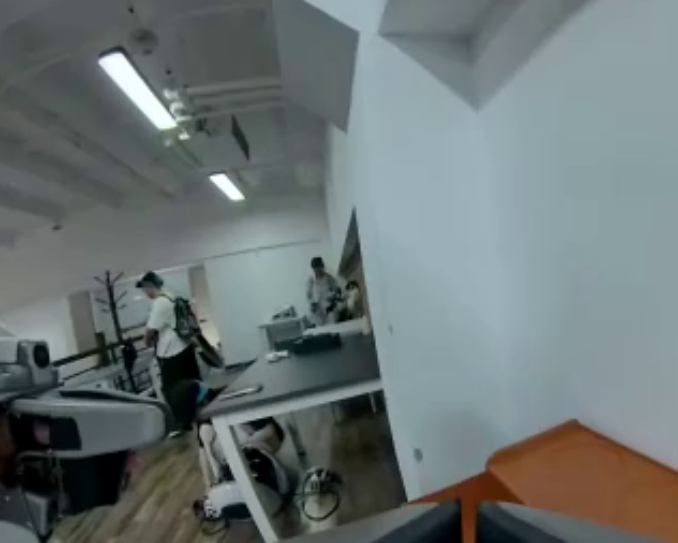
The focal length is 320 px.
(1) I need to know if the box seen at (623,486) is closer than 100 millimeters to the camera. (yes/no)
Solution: No.
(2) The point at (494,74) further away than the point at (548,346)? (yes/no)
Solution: Yes.
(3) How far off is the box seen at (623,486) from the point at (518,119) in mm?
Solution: 492 millimeters
